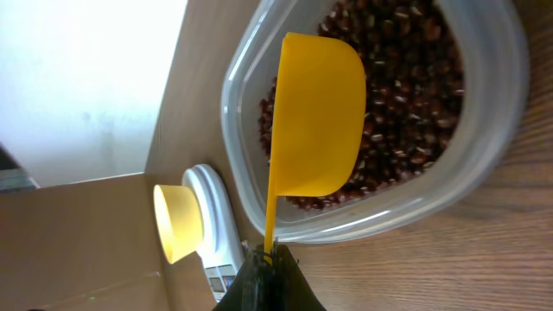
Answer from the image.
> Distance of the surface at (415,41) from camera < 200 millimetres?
Yes.
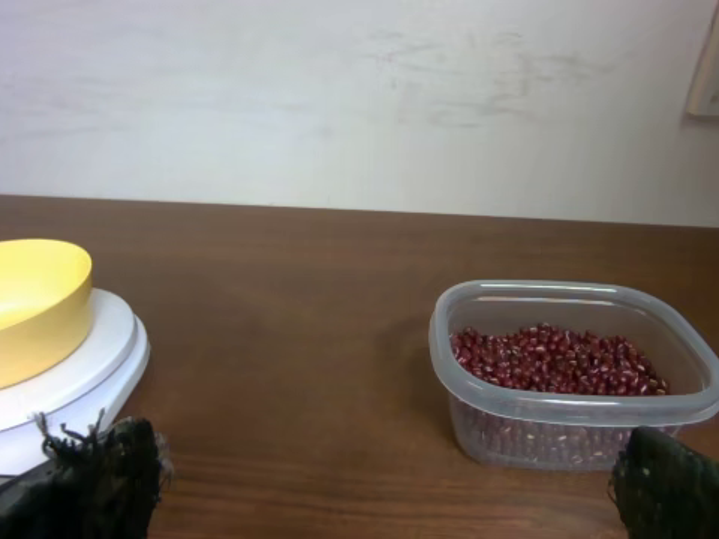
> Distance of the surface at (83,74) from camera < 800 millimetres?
Yes.
